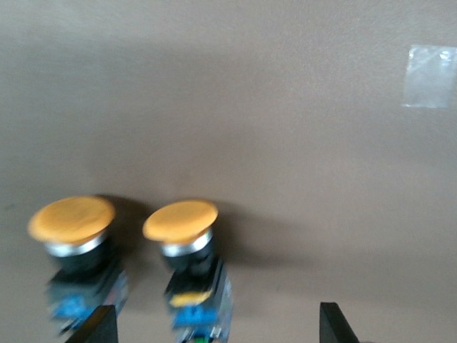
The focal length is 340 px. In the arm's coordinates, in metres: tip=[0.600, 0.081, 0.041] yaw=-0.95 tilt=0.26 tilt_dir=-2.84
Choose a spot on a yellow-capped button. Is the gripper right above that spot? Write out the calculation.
Yellow-capped button: pixel (73, 221)
Where the gripper would land: (231, 254)
Error right in the picture ≈ -0.080 m
Error up in the picture ≈ 0.036 m
Picture right, in the arm's axes = (cos(yaw), sin(yaw)) = (cos(-0.95), sin(-0.95)) = (0.582, -0.813)
Picture up, in the arm's axes = (-sin(yaw), cos(yaw)) = (0.813, 0.582)
Move = error right × picture right + error up × picture up = -0.080 × (0.582, -0.813) + 0.036 × (0.813, 0.582) = (-0.017, 0.086) m
Goal = tip + move = (0.600, 0.081) + (-0.017, 0.086) = (0.583, 0.167) m
Distance to move = √((-0.017)² + 0.086²) = 0.088 m
Lined up (within 0.02 m)? 0.088 ≥ 0.02, so no
